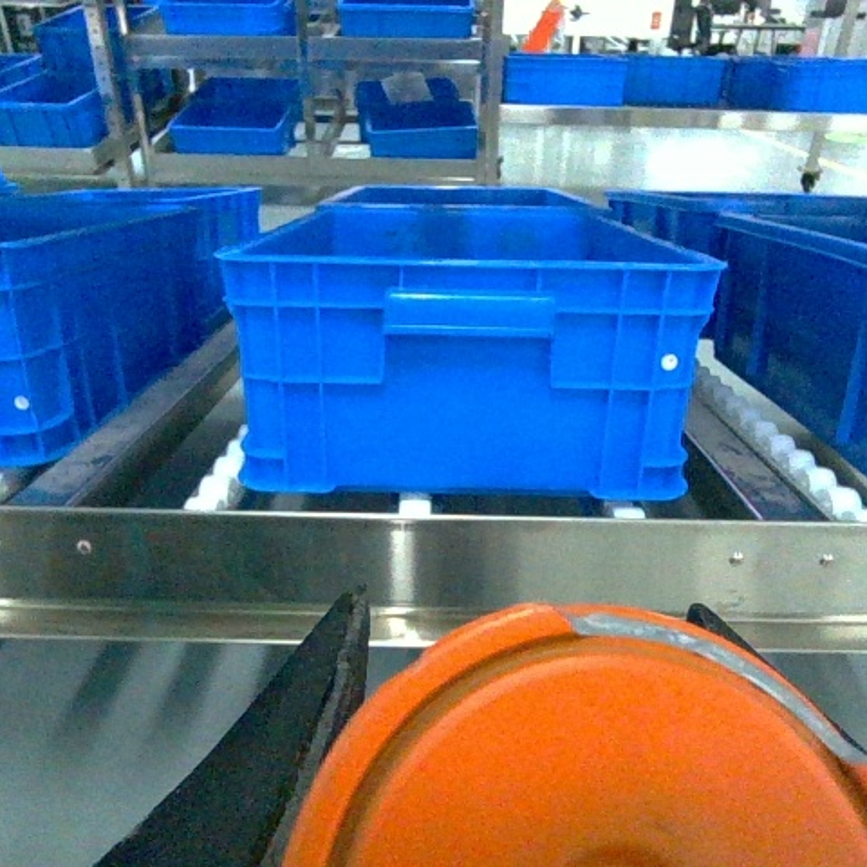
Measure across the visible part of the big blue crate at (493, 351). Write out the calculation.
True span ≈ 29.3 cm
Edge pixels: (240, 345), (693, 356)
Span in the image = √((693 − 240)² + (356 − 345)²) = 453 px
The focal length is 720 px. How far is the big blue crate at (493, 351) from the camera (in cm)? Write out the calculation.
Depth = focal length × true span ÷ span in the image = 720 × 29.3 ÷ 453 = 46.6 cm
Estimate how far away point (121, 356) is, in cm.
65.6
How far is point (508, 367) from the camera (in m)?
0.465
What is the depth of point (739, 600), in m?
0.453
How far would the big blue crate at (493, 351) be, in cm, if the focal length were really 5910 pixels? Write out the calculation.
Depth = focal length × true span ÷ span in the image = 5910 × 29.3 ÷ 453 = 382.3 cm
